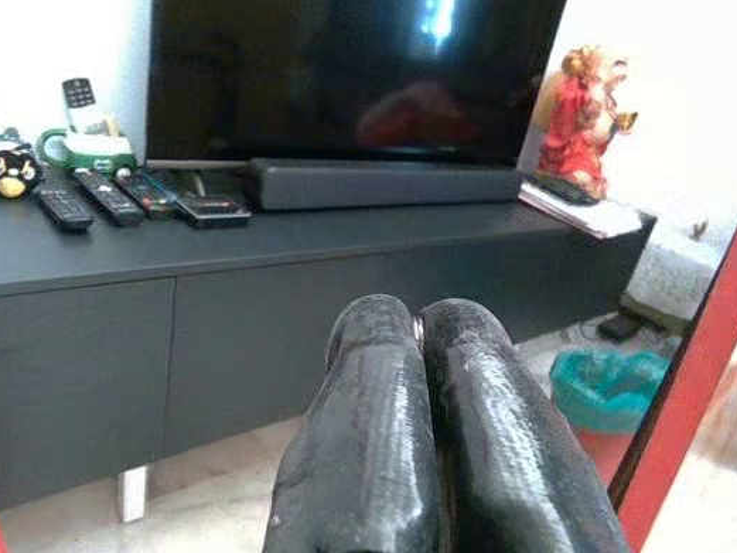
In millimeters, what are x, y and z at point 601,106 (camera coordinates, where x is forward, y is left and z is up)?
(1567, -636, 463)

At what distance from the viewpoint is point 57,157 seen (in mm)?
969

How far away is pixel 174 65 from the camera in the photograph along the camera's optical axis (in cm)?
89.9

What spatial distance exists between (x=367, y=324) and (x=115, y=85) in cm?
108.5

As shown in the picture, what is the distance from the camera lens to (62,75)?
0.954m

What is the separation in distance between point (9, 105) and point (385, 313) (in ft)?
3.479

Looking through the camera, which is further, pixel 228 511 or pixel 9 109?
pixel 228 511

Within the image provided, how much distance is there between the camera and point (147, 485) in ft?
3.670

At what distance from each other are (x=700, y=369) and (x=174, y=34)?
0.850m

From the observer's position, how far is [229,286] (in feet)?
2.728

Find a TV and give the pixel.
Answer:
(343,53)

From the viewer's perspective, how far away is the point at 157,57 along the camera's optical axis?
88.1cm

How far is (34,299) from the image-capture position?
2.200 feet

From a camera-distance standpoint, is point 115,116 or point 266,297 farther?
point 115,116

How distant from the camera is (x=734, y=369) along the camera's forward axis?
1.099 ft

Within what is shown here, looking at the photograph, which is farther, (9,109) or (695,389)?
(9,109)

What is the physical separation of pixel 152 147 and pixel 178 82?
0.113 m

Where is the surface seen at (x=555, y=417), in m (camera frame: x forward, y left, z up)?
(0.065, -0.021, -0.016)
